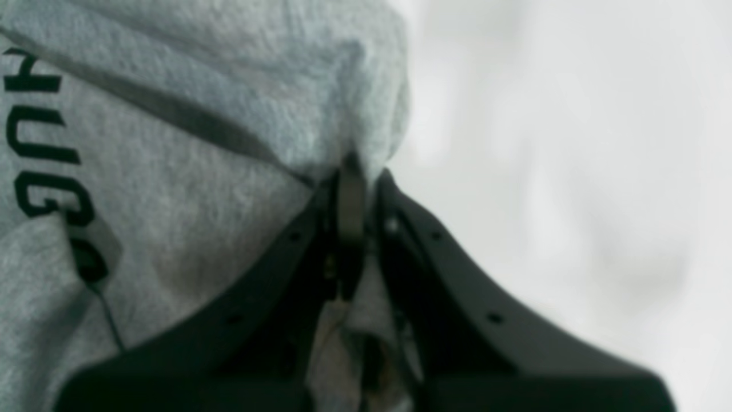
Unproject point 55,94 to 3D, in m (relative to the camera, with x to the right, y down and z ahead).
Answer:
(-0.108, -0.039, 0.107)

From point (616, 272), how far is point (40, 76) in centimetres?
21.5

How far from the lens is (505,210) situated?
11.6 cm

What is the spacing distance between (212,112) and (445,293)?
9.8 centimetres

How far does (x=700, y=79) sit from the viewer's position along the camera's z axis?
0.366 feet

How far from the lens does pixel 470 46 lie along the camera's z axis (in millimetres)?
119

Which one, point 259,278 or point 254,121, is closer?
point 259,278

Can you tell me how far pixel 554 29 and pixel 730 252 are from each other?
99 mm

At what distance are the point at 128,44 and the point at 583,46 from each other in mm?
163

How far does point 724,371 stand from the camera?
106 mm

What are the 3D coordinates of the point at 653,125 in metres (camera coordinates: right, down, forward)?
(0.104, -0.029, 0.112)

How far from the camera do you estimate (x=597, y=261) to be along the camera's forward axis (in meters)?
0.112

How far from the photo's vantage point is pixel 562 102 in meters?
0.115

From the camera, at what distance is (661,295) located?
0.109 m

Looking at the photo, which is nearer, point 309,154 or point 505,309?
point 505,309

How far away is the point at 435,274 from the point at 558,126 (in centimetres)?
8.3

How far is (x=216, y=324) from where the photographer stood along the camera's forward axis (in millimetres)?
57

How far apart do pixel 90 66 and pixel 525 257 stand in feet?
0.559

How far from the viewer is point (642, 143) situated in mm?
112

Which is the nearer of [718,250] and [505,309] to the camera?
[505,309]

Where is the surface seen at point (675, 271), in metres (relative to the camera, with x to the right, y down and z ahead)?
(0.108, 0.023, 0.108)
